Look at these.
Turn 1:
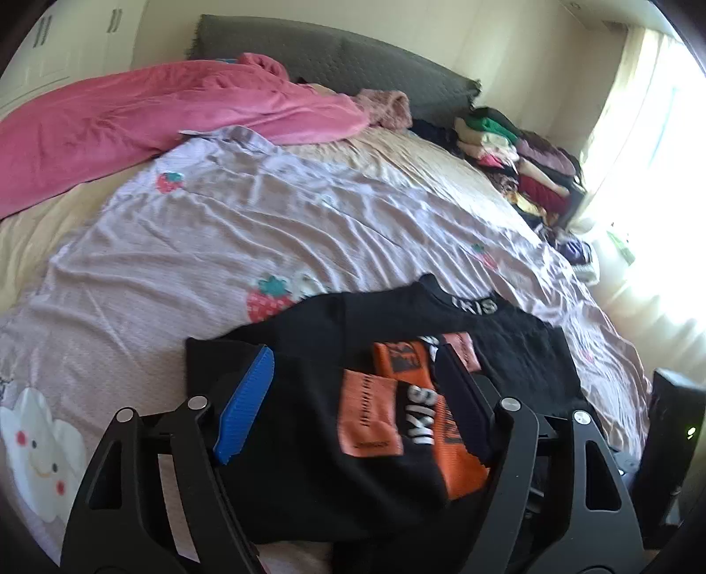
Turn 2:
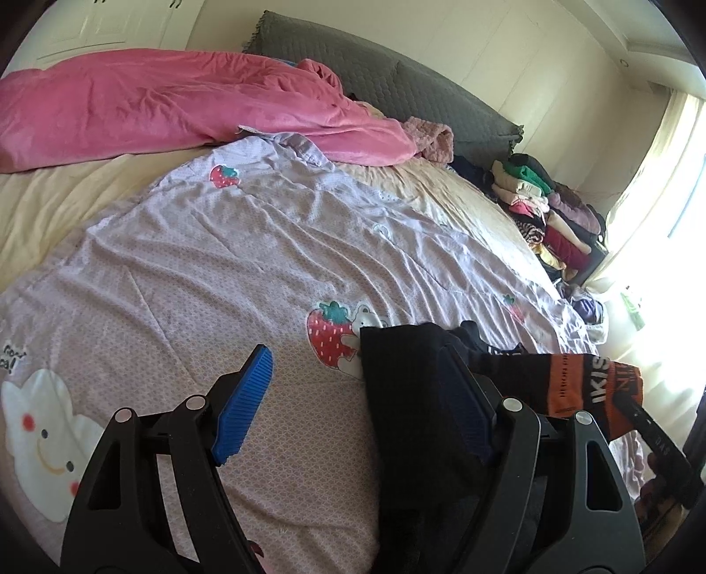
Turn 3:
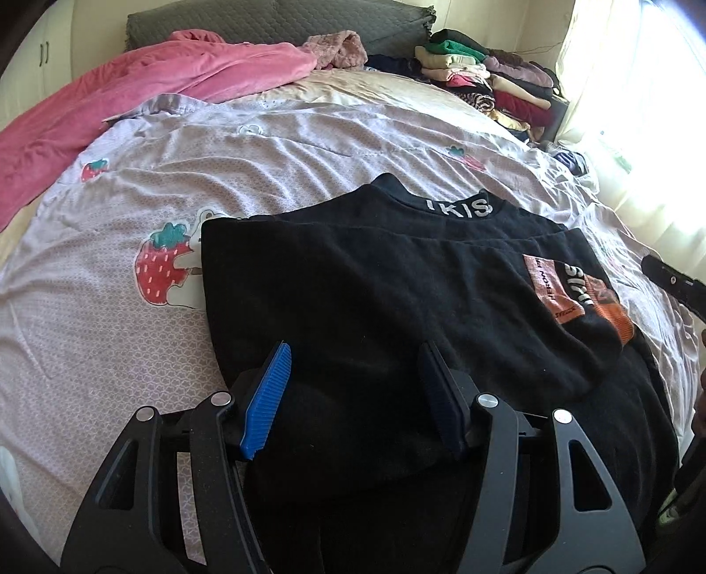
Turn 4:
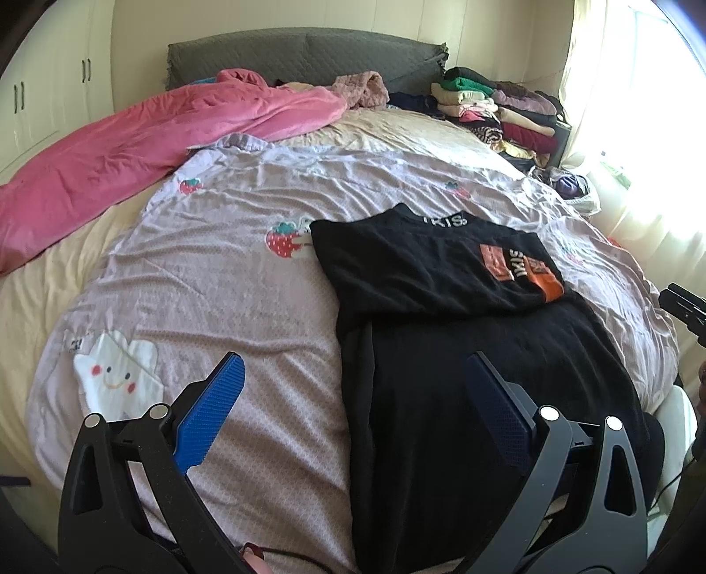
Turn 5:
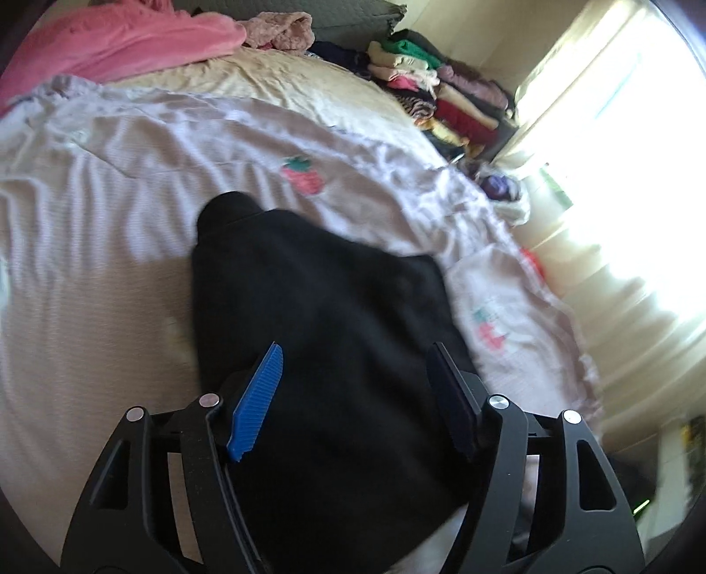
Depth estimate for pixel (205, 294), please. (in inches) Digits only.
5
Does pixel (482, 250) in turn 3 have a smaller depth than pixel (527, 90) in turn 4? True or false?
true
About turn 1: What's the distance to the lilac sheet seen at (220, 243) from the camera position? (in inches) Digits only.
11
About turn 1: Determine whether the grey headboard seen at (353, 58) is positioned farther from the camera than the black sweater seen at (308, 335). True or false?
true
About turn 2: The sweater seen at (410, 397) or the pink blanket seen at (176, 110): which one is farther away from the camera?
pink blanket
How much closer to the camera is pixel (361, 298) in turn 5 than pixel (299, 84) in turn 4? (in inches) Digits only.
51
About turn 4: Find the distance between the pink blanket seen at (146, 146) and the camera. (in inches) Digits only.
20
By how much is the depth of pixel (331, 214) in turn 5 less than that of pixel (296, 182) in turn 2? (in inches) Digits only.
7
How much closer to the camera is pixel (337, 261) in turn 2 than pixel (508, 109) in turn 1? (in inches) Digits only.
57
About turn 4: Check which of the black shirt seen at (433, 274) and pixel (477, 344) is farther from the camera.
black shirt seen at (433, 274)
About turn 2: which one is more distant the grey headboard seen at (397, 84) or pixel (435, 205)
grey headboard seen at (397, 84)
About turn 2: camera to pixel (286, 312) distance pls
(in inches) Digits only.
10
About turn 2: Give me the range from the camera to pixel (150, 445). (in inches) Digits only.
2
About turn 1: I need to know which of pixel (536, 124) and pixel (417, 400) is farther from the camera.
pixel (536, 124)
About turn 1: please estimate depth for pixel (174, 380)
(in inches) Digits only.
6
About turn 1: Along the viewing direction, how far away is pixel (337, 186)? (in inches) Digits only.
17
